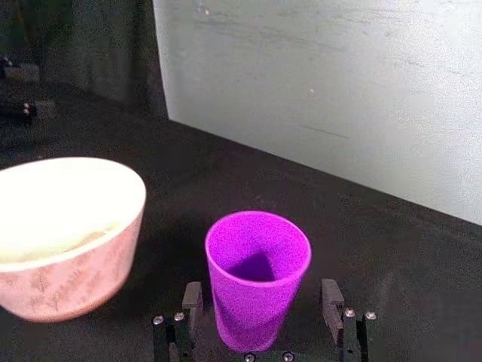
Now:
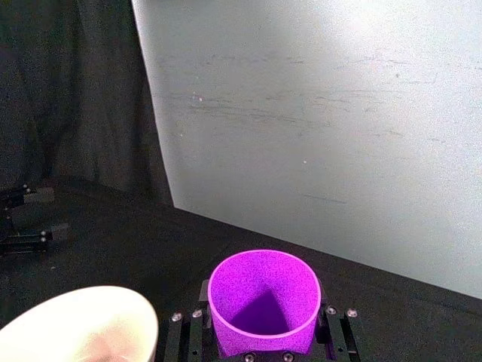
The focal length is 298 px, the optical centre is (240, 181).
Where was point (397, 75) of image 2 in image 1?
out of view
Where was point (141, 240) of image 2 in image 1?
[133, 143]
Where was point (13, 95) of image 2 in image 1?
out of view
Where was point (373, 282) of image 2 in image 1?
[371, 200]
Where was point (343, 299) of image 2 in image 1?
[338, 211]
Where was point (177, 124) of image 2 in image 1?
[179, 40]
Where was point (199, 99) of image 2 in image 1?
[206, 12]
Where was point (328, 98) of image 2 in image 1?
[348, 17]
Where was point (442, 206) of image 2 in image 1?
[448, 147]
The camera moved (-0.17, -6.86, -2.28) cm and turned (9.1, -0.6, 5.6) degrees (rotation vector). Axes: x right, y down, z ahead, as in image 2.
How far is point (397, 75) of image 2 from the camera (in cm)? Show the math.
In image 1: out of view, so can't triangulate
Estimated depth ≈ 58.5 cm
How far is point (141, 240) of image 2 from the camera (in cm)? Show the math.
In image 1: (133, 143)
Lens distortion: small
With the camera's turn undone = (133, 143) rotated by (-9.1, 0.6, -5.6) degrees = (136, 201)
Parallax in y = 201 - 240 = -39 px
Pixels from centre = 201 - 181 = 20 px
Depth = (focal length × move down - pixels from centre × move ahead) / parallax = (298 × (-6.86) - 20 × (-2.28)) / (-39) = (-2044.28 - (-45.6)) / (-39) = -1998.68 / (-39) = 51.2 cm
